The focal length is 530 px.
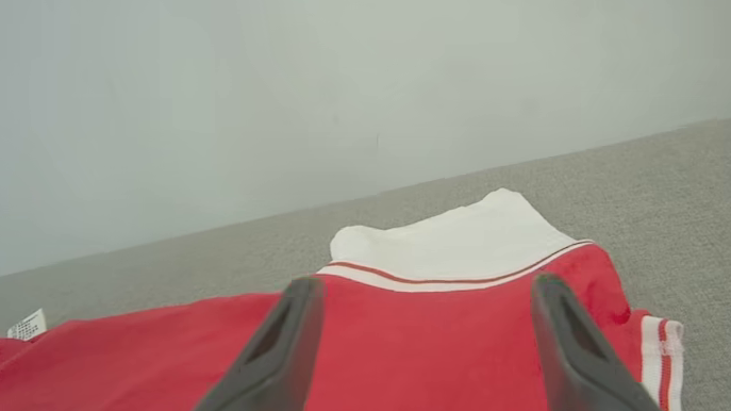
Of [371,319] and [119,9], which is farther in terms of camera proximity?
[119,9]

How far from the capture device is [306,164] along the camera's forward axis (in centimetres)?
62.9

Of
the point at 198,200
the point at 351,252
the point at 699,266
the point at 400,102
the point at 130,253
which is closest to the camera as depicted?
the point at 699,266

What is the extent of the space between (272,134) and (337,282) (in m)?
0.355

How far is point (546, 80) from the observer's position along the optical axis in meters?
0.540

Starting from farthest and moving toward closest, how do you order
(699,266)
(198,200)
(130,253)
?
(198,200), (130,253), (699,266)

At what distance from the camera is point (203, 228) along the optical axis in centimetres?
68.7

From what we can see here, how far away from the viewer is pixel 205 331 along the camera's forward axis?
0.314 meters

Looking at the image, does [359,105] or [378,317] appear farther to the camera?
[359,105]

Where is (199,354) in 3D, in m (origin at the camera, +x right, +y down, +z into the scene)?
(-0.094, 0.085, 0.303)

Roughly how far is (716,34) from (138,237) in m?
0.707

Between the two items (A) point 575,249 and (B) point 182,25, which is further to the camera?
(B) point 182,25

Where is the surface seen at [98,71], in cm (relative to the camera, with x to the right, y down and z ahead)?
(-28.7, -14.2, 63.0)

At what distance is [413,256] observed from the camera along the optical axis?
0.327 metres

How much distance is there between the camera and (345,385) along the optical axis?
23.2cm

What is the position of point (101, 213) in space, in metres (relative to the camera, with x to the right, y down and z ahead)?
(-0.328, 0.012, 0.705)

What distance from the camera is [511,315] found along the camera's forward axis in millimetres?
234

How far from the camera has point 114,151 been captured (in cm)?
66.6

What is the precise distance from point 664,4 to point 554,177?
0.860ft

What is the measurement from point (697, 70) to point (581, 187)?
0.937 ft

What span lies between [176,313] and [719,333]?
11.51 inches

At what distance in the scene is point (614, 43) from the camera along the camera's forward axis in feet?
1.683

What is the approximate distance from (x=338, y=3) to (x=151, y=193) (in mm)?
325
